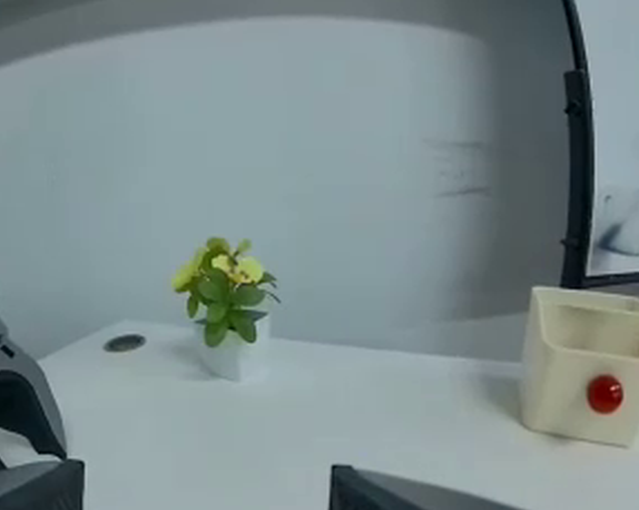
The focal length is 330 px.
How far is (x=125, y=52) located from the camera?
55.3cm

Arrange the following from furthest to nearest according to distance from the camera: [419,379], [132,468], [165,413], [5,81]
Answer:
1. [5,81]
2. [419,379]
3. [165,413]
4. [132,468]

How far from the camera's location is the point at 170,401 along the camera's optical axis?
1.003ft

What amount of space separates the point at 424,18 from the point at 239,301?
0.760m

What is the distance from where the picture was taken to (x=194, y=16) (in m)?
0.582

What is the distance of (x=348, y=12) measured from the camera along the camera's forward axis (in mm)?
665

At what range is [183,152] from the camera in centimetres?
61.9

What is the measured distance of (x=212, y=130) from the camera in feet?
2.062

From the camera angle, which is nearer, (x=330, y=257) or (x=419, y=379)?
(x=419, y=379)

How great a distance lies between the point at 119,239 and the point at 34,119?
0.320 m

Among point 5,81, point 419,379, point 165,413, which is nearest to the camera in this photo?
point 165,413

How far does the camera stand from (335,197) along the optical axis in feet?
2.363

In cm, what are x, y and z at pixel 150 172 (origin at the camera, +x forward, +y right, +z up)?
(60.5, -32.2, 17.3)

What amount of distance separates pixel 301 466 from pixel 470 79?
85.5 cm

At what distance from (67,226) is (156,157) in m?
0.240

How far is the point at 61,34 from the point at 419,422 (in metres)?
0.881

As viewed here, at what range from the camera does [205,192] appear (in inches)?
25.34

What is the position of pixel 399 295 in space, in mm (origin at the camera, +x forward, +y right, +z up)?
(801, 186, -89)

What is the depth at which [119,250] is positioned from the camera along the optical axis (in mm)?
608

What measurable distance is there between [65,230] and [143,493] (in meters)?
0.602

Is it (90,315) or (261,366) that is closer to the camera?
(261,366)

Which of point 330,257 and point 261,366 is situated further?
point 330,257

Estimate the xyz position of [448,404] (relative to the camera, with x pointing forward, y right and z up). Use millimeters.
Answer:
(327, 136, -143)
